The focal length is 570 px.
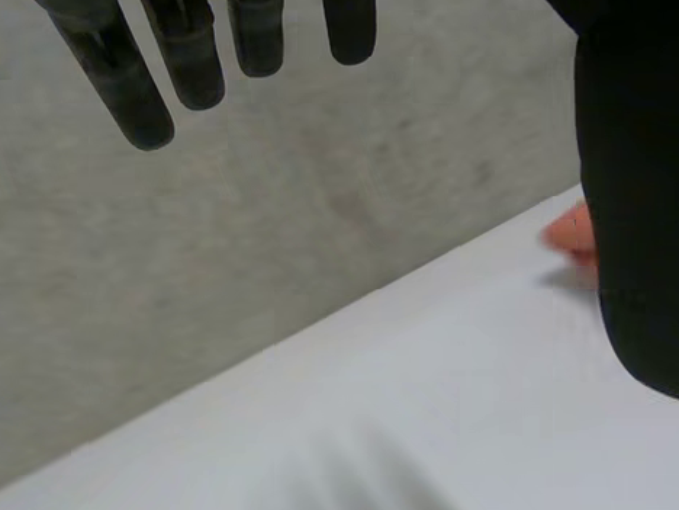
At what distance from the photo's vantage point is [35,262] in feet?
1.958

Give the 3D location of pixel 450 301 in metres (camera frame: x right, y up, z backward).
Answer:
(0.110, -0.046, -0.557)

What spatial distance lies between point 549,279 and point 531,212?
0.241 m

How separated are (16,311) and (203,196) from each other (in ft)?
0.730

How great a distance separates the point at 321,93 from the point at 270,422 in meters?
0.375

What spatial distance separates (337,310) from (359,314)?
53 millimetres

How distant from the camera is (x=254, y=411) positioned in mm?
510

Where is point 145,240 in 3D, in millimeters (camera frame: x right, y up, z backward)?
(-207, 15, -623)

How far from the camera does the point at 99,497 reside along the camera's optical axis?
1.543 feet

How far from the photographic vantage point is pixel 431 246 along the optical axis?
0.712m

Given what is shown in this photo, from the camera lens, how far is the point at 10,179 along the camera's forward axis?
586 millimetres

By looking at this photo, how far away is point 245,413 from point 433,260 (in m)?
0.309

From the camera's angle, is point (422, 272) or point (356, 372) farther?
point (422, 272)

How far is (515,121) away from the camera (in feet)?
2.397

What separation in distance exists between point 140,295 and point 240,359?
13.1 centimetres

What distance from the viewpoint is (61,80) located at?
23.27 inches

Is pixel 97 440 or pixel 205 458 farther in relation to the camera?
pixel 97 440

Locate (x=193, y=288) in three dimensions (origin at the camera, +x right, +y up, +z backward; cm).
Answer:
(-16.1, -3.7, -64.0)

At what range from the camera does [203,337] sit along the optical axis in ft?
2.121

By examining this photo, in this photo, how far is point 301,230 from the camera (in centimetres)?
66.7

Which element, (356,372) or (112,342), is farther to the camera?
(112,342)
